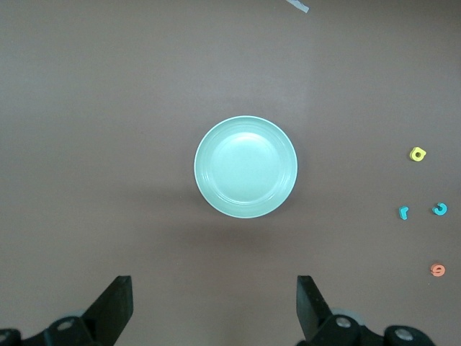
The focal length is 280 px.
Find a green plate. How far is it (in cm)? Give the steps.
Pixel: (245, 167)
Edges: (194, 166), (297, 166)
Apparent size = 297 - 194 = 103 px
True size ≈ 19.8 cm
Depth = focal length * true size / apparent size = 280 * 19.8 / 103 = 53.8 cm
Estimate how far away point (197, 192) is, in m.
0.567
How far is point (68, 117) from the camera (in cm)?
54.6
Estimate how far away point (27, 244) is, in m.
0.583
